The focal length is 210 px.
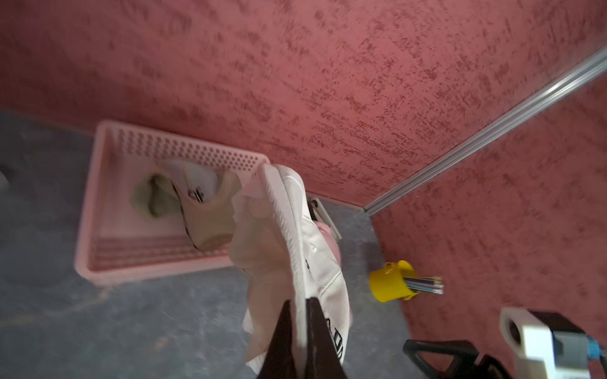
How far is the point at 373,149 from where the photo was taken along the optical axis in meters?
0.656

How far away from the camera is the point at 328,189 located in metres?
0.798

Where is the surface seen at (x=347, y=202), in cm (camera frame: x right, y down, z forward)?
(19.5, 5.7, 90.4)

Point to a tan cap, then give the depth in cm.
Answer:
(210, 216), 44.9 cm

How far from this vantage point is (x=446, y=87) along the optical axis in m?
0.512

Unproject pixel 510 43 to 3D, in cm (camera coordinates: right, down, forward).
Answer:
(43.9, -28.5, 44.8)

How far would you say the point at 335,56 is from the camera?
40.6 centimetres

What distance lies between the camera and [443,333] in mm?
669

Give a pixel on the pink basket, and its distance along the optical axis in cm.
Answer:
[98,196], 32.7 cm

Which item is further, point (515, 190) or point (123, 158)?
point (515, 190)

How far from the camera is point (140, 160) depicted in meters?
0.450

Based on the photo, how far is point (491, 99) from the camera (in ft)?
1.865

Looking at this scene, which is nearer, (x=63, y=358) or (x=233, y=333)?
(x=63, y=358)

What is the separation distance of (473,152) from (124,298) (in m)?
0.964

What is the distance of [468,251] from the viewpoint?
66.1cm

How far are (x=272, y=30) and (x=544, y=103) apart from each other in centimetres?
74.9

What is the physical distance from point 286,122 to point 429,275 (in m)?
0.676

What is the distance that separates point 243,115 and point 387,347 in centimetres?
70.6

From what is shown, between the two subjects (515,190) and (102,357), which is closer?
(102,357)
